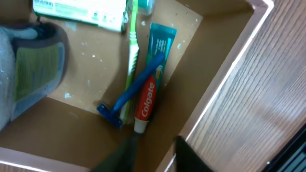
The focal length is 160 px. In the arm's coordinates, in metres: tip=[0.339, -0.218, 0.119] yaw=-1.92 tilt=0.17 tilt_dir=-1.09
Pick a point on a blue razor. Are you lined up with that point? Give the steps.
Blue razor: at (125, 101)
Where the gripper would land: (143, 86)
Gap right in the image ≈ -0.023 m
Gap up in the image ≈ -0.019 m
Image right, in the arm's axes = (cos(yaw), sin(yaw)) = (cos(-1.92), sin(-1.92)) = (-0.342, -0.940)
Image up, in the arm's axes = (-sin(yaw), cos(yaw)) = (0.940, -0.342)
Move = gap right × image right + gap up × image up = -0.023 × (-0.342, -0.940) + (-0.019) × (0.940, -0.342) = (-0.010, 0.028) m
New position = tip + move = (0.339, -0.218) + (-0.010, 0.028) = (0.329, -0.190) m
Distance to move = √((-0.010)² + 0.028²) = 0.030 m
Lined up (within 0.02 m)? 0.030 ≥ 0.02, so no
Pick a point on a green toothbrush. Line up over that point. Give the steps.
Green toothbrush: at (130, 53)
Where the gripper would land: (143, 86)
Gap right in the image ≈ -0.015 m
Gap up in the image ≈ 0.039 m
Image right, in the arm's axes = (cos(yaw), sin(yaw)) = (cos(-1.92), sin(-1.92)) = (-0.342, -0.940)
Image up, in the arm's axes = (-sin(yaw), cos(yaw)) = (0.940, -0.342)
Move = gap right × image right + gap up × image up = -0.015 × (-0.342, -0.940) + 0.039 × (0.940, -0.342) = (0.042, 0.001) m
New position = tip + move = (0.339, -0.218) + (0.042, 0.001) = (0.381, -0.217) m
Distance to move = √(0.042² + 0.001²) = 0.042 m
Lined up before the move (within 0.02 m)? 0.042 ≥ 0.02, so no
